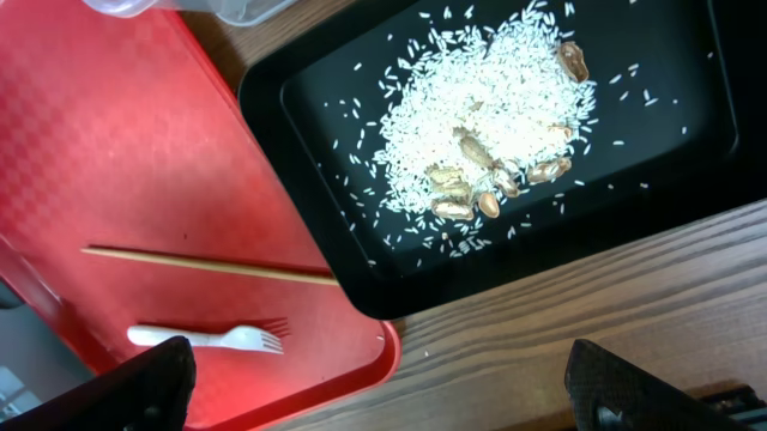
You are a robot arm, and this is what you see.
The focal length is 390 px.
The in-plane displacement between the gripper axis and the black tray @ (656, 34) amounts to 16 cm right and 7 cm up.
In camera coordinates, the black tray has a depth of 22 cm.
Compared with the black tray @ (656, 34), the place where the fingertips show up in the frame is lower.
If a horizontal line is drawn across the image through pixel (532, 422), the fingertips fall above it.
